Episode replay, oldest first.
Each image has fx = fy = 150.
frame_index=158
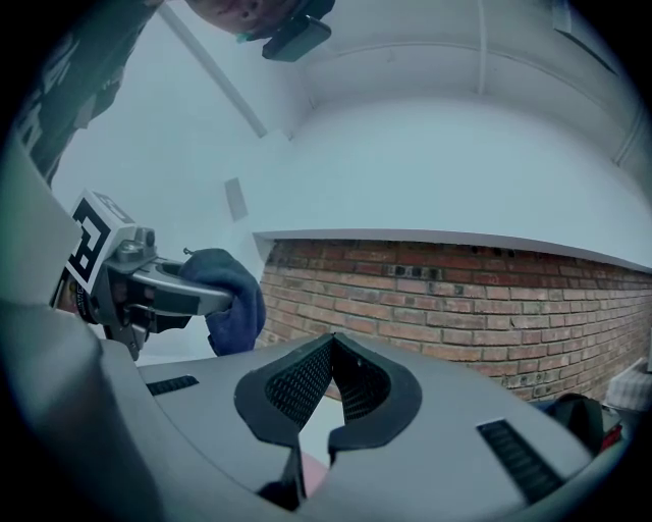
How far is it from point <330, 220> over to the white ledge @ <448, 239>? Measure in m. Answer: Approx. 0.465 metres
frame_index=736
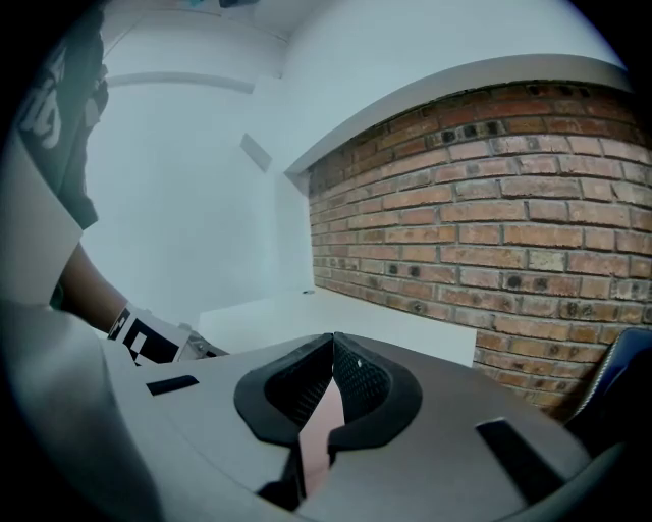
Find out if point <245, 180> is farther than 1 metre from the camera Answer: No
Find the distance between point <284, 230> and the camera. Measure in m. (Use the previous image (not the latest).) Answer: Approx. 0.711 metres
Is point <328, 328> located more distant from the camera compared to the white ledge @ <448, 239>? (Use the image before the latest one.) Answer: Yes
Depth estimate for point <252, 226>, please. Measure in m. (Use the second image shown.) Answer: Approx. 0.737 metres
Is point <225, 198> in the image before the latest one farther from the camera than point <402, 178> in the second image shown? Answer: Yes
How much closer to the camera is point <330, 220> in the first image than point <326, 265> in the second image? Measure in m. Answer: 0.184 metres
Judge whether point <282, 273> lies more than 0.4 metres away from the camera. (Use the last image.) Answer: Yes
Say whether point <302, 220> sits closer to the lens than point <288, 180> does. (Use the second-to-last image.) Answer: Yes
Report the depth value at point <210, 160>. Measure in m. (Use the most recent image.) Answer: Approx. 0.605 metres
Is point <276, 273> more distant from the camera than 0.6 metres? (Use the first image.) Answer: Yes
